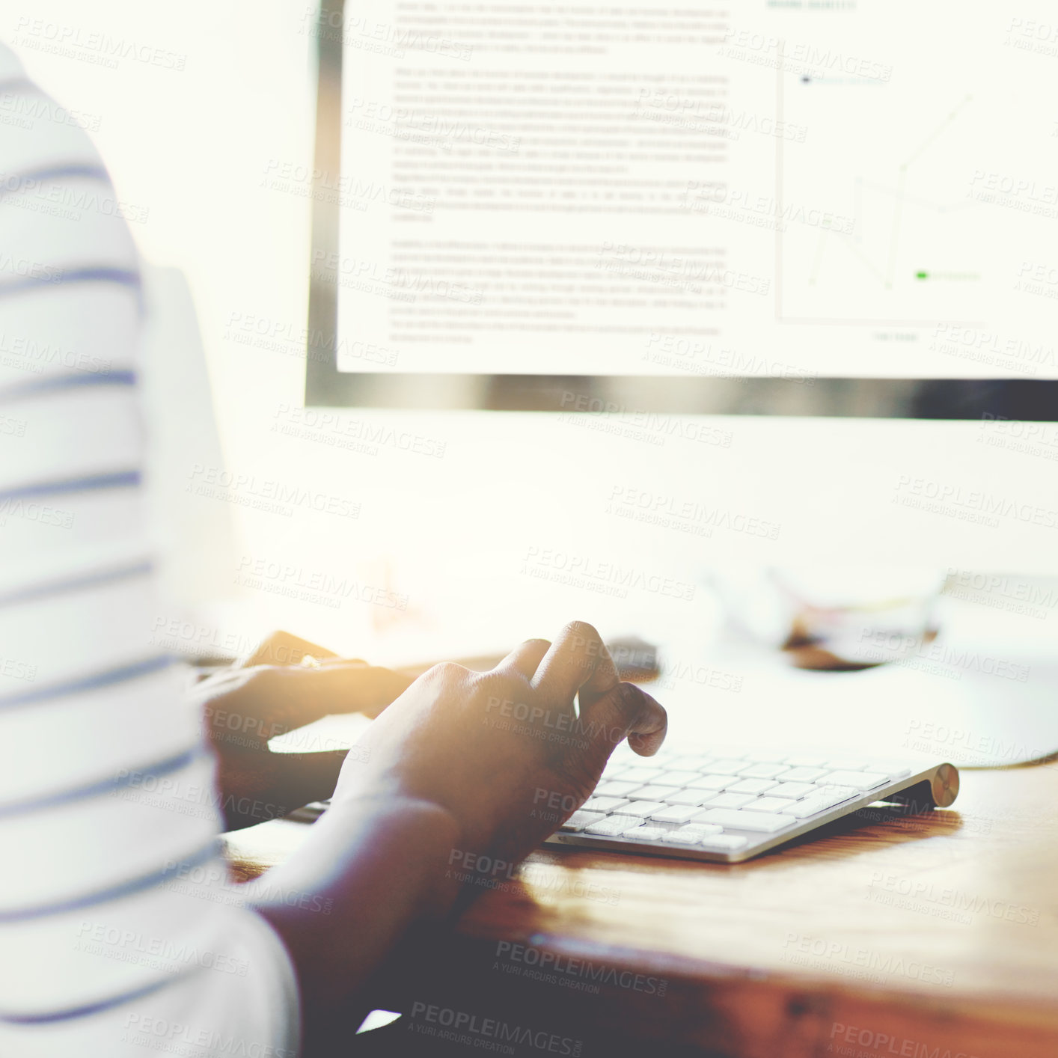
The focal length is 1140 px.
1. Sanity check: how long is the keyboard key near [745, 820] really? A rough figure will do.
41 mm
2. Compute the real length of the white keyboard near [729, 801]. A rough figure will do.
287 mm
